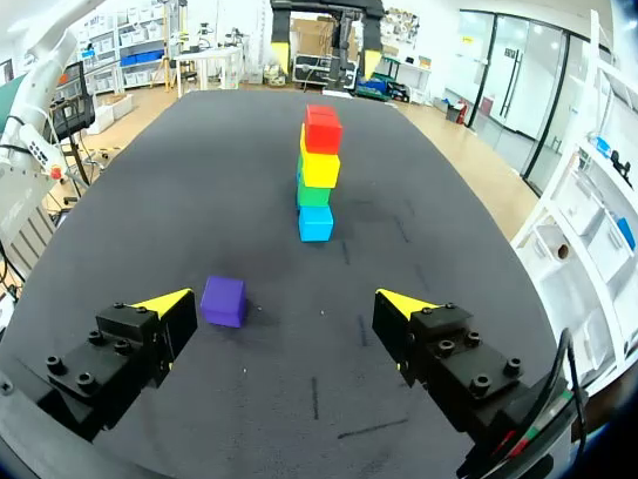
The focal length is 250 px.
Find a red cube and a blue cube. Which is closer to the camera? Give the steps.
Red cube: at (324, 132), depth ≈ 22.0 cm
Blue cube: at (316, 220), depth ≈ 25.2 cm
Comparison: 22.0 < 25.2
Closer: red cube
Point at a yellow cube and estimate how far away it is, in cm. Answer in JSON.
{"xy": [321, 168], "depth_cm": 23.2}
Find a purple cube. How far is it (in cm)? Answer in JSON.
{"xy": [224, 302], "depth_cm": 17.3}
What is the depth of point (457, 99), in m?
3.907
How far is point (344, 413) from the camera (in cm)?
13.5
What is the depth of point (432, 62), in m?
3.821
